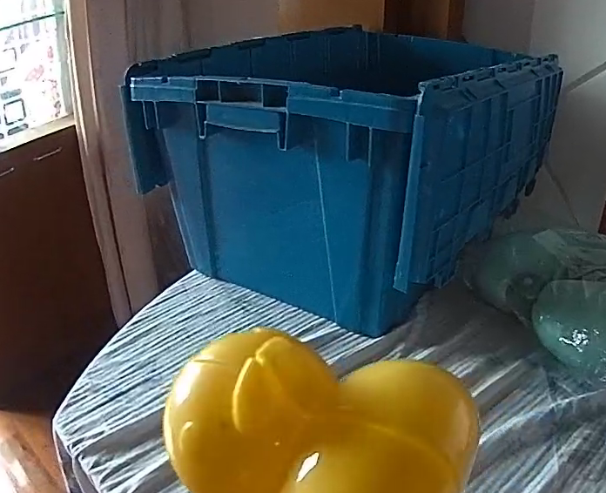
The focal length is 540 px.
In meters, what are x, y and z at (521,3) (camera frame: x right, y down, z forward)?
(0.414, -0.521, 0.950)

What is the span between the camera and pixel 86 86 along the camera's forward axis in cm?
147.1

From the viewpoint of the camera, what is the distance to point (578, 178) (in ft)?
3.254

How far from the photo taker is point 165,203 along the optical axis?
1646 mm

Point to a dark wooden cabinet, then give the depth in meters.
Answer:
(6, 248), 1.547 meters

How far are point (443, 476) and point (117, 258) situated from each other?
179.8 cm

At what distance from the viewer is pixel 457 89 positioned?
1.606ft

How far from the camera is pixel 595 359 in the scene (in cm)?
48.0

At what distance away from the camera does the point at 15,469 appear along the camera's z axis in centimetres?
135.5

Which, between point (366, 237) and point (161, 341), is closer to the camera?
point (366, 237)

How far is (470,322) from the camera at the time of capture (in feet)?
2.128

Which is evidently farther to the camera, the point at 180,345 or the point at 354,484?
the point at 180,345

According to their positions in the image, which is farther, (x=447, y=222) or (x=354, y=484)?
(x=447, y=222)

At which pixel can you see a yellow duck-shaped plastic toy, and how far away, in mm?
[326, 466], 76 mm

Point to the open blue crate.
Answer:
[354,161]

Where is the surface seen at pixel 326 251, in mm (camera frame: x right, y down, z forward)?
(26, 5, 600)

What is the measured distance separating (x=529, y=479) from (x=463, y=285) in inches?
13.23

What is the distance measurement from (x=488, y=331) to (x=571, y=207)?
0.548m

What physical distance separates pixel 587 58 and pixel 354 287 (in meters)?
0.712

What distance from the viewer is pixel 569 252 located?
61.8 cm
